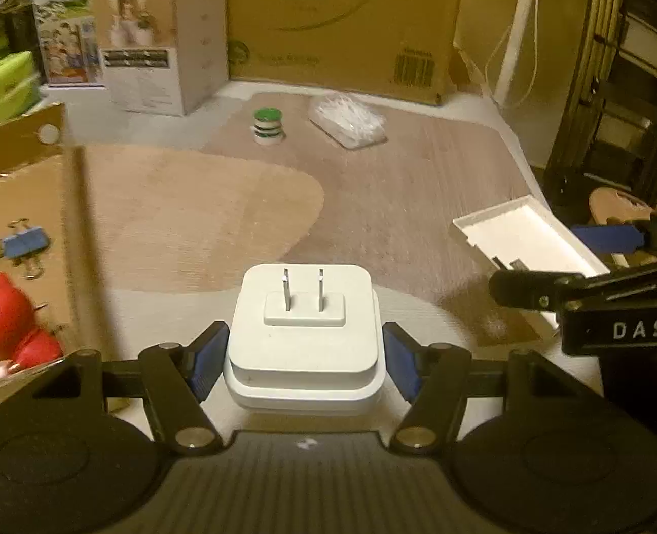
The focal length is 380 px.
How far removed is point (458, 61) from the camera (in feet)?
2.15

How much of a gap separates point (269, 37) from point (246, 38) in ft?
0.12

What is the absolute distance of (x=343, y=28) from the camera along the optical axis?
0.43 metres

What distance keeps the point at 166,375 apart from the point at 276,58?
0.51 metres

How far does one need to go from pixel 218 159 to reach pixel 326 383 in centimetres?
29.7

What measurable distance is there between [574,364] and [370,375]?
0.20 m

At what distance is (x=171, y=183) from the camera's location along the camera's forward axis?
0.33 m

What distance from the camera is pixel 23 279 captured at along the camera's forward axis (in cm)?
23.1

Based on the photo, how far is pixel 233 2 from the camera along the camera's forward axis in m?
0.41

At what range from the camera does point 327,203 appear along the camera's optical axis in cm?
32.8

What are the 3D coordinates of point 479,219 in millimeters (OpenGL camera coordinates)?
(94, 28, -220)

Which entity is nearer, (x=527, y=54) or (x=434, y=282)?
(x=434, y=282)

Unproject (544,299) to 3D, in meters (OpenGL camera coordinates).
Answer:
(0.101, -0.017, -0.157)

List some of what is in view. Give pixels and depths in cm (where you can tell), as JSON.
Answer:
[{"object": "open cardboard box", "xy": [78, 240]}, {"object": "blue binder clip", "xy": [25, 243], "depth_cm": 23.6}, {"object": "white plug adapter", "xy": [301, 336], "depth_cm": 12.8}]

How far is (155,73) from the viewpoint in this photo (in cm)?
37.8

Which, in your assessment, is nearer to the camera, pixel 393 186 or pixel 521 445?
pixel 521 445

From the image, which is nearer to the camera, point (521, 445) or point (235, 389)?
point (521, 445)

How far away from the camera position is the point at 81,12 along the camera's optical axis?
15.04 inches
